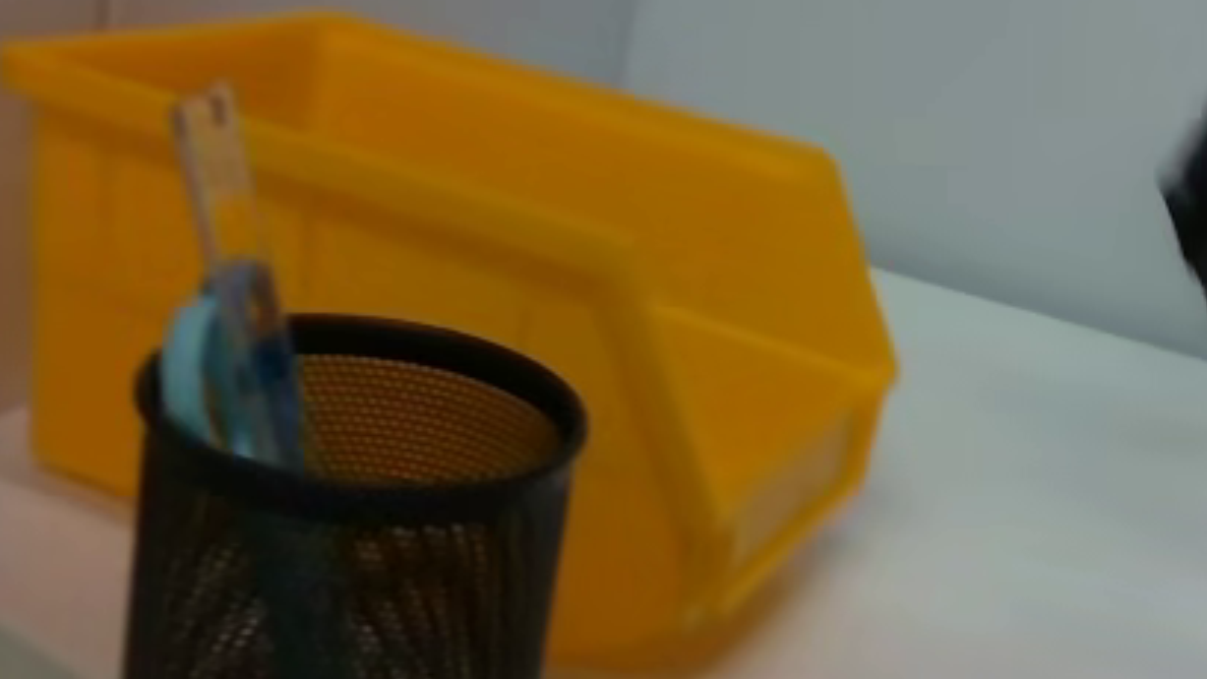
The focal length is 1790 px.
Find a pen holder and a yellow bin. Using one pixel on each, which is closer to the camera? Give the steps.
Pen holder: pixel (334, 615), depth ≈ 31.2 cm
Yellow bin: pixel (458, 243), depth ≈ 43.0 cm
Comparison: 31.2 < 43.0
Closer to the camera: pen holder
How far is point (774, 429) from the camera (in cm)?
54.0
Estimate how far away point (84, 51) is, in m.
0.481
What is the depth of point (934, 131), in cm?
86.4
